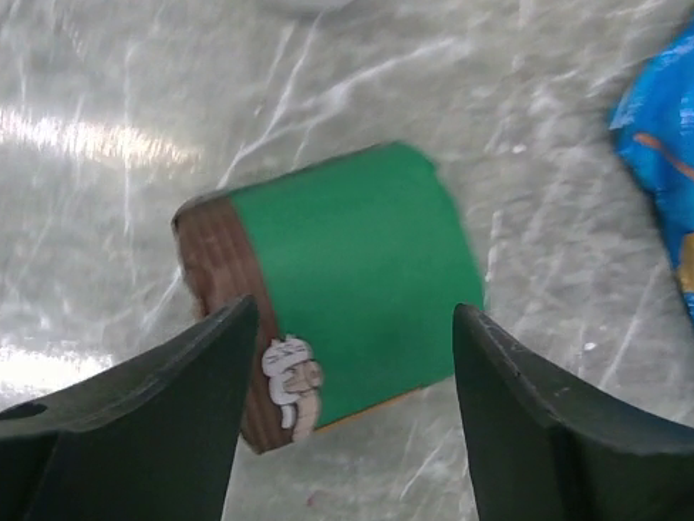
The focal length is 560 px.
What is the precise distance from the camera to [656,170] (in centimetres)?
35.6

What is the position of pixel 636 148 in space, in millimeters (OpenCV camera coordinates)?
(192, -74, 356)

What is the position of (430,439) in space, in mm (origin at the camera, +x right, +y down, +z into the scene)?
(51, 110, 343)

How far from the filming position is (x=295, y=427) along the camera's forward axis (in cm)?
22.7

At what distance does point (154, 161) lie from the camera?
29.3 cm

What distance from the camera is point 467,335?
0.415ft

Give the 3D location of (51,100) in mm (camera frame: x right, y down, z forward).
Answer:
(-146, -79, 280)

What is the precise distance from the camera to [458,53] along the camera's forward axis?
336 millimetres

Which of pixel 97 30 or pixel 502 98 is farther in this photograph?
pixel 502 98

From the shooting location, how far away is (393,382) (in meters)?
0.236

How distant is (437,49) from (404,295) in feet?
0.598

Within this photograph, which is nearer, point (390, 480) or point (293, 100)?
point (293, 100)

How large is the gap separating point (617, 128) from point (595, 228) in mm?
67

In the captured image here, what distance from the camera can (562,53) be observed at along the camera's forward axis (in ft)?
1.169

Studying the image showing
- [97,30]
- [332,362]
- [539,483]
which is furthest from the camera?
[97,30]

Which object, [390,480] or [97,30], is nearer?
[97,30]

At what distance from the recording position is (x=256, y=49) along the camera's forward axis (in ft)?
0.999

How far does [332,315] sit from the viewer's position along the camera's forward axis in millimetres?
215

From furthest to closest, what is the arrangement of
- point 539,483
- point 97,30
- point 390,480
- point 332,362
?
point 390,480, point 97,30, point 332,362, point 539,483

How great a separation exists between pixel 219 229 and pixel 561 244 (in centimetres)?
24.1

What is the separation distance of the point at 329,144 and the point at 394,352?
5.52 inches

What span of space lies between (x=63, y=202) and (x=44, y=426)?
24.6 cm

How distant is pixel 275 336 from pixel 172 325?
0.113 meters
